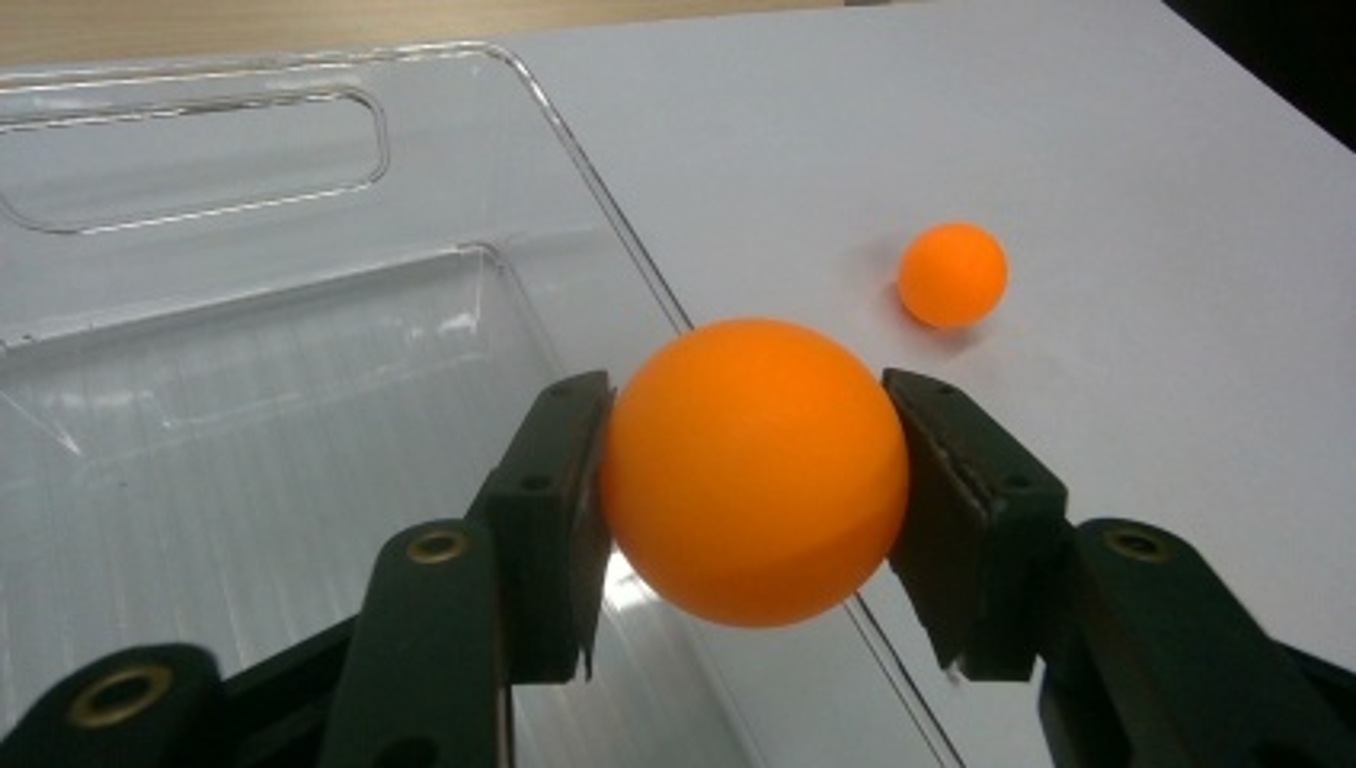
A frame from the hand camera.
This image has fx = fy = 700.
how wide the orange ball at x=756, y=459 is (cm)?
About 3.4 centimeters
